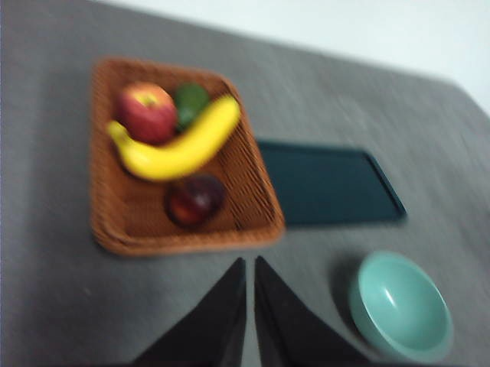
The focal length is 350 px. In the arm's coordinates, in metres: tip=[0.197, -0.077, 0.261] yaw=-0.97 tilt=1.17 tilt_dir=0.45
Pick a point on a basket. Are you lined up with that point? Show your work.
Basket: at (115, 230)
Going straight down, the gripper lands: below the image
Error right in the image: about -0.068 m
Error up in the image: about 0.125 m
Image right, in the arm's axes = (cos(yaw), sin(yaw)) = (cos(-0.97), sin(-0.97)) = (0.565, -0.825)
Image up, in the arm's axes = (-sin(yaw), cos(yaw)) = (0.825, 0.565)
Move = error right * image right + error up * image up = -0.068 * (0.565, -0.825) + 0.125 * (0.825, 0.565) = (0.065, 0.127) m
Goal = tip + move = (0.197, -0.077) + (0.065, 0.127) = (0.262, 0.050) m
Distance to move = sqrt(0.065^2 + 0.127^2) = 0.143 m
Lined up (within 0.02 m)? 0.143 >= 0.02, so no
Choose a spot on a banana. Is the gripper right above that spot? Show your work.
Banana: at (181, 144)
Going straight down, the gripper lands: below the image
Error right in the image: about -0.028 m
Error up in the image: about 0.263 m
Image right, in the arm's axes = (cos(yaw), sin(yaw)) = (cos(-0.97), sin(-0.97)) = (0.565, -0.825)
Image up, in the arm's axes = (-sin(yaw), cos(yaw)) = (0.825, 0.565)
Move = error right * image right + error up * image up = -0.028 * (0.565, -0.825) + 0.263 * (0.825, 0.565) = (0.201, 0.172) m
Goal = tip + move = (0.197, -0.077) + (0.201, 0.172) = (0.398, 0.095) m
Distance to move = sqrt(0.201^2 + 0.172^2) = 0.265 m
Lined up (within 0.02 m)? 0.265 >= 0.02, so no
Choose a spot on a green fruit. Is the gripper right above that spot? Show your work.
Green fruit: at (192, 100)
Going straight down, the gripper lands: below the image
Error right in the image: about -0.026 m
Error up in the image: about 0.337 m
Image right, in the arm's axes = (cos(yaw), sin(yaw)) = (cos(-0.97), sin(-0.97)) = (0.565, -0.825)
Image up, in the arm's axes = (-sin(yaw), cos(yaw)) = (0.825, 0.565)
Move = error right * image right + error up * image up = -0.026 * (0.565, -0.825) + 0.337 * (0.825, 0.565) = (0.263, 0.212) m
Goal = tip + move = (0.197, -0.077) + (0.263, 0.212) = (0.460, 0.135) m
Distance to move = sqrt(0.263^2 + 0.212^2) = 0.338 m
Lined up (within 0.02 m)? 0.338 >= 0.02, so no
